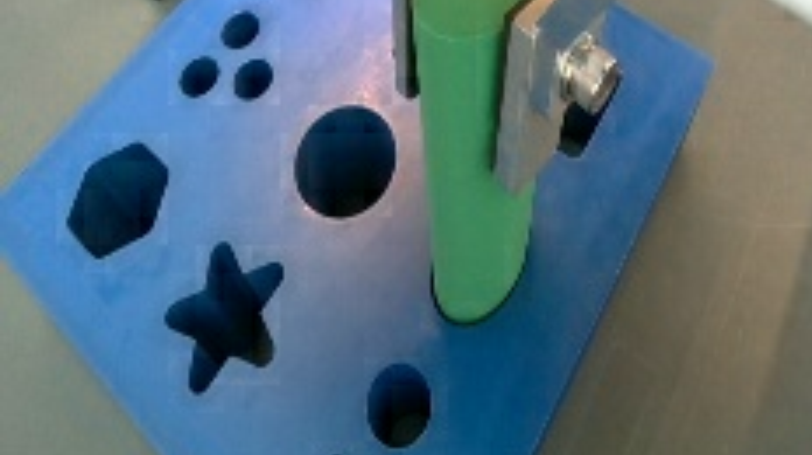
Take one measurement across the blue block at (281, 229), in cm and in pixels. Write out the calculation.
Physical size ≈ 22.7 cm
Opposite edges: (77, 119), (564, 382)
Apparent size = √((564 - 77)² + (382 - 119)²) = 553 px
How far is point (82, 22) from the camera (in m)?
0.343
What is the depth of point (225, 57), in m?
0.255
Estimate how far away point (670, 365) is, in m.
0.237
